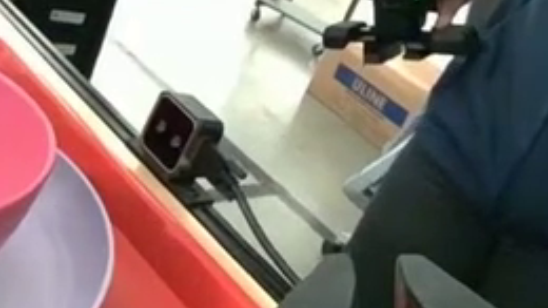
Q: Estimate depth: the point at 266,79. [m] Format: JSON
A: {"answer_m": 3.231}
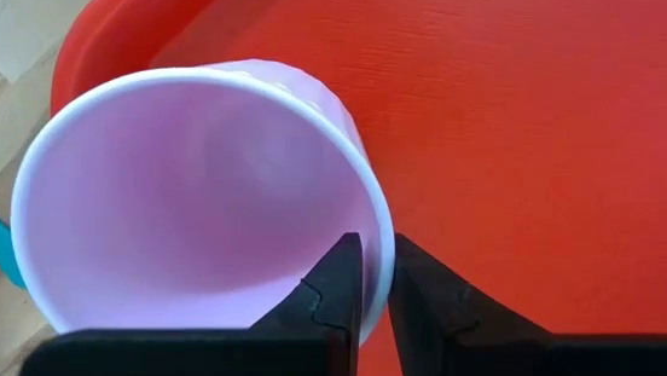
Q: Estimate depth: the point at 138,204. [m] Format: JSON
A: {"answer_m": 0.128}
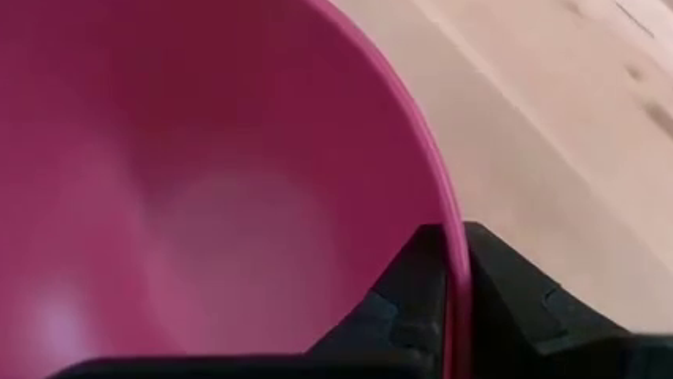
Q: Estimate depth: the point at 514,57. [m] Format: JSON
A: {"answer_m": 0.252}
